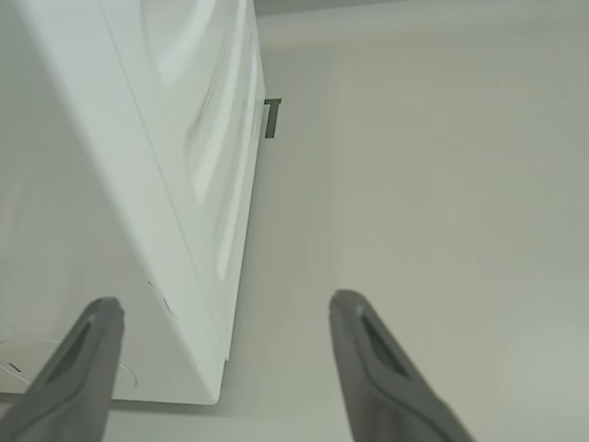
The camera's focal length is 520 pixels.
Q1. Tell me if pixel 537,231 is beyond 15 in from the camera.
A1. yes

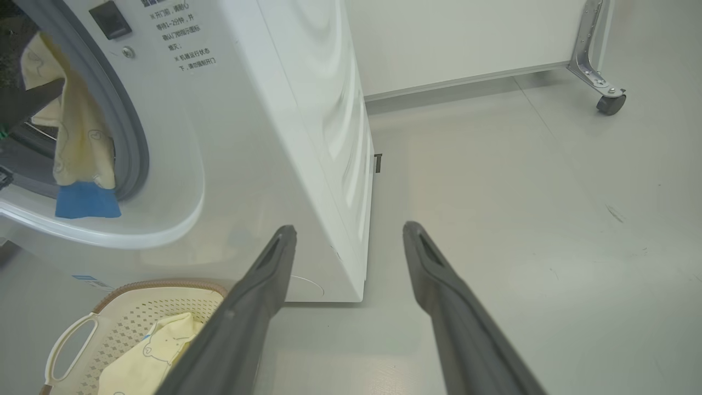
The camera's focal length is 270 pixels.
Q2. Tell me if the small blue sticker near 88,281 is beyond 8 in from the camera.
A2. yes

